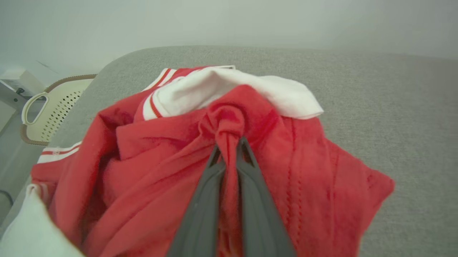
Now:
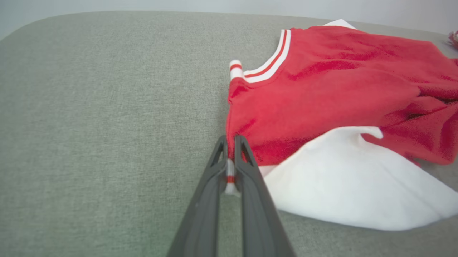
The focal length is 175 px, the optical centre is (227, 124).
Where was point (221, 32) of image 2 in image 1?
[344, 121]
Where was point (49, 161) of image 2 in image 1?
out of view
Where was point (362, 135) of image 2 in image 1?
out of view
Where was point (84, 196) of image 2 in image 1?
out of view
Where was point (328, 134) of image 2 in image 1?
out of view
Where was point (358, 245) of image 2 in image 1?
out of view
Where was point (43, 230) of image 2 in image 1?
out of view
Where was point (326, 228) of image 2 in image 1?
out of view
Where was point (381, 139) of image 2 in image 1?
out of view
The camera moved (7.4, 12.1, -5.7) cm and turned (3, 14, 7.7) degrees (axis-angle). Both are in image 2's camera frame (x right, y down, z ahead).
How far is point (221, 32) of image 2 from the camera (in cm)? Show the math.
Same point in image 1: (344, 121)
Lens distortion: small
With the camera's turn undone = (344, 121) rotated by (-3, -14, -7.7) degrees = (289, 119)
Parallax in y = 119 - 32 = 87 px
Pixels from centre = 119 - 124 = -5 px
Depth = (focal length · move down - pixels from centre · move ahead) / parallax = (175 · 12.1 - (-5) · (-5.7)) / 87 = (2117.5 - 28.5) / 87 = 2089 / 87 = 24.0 cm
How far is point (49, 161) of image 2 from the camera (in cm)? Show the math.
Same point in image 1: out of view, so can't triangulate
Estimated depth ≈ 11.9 cm
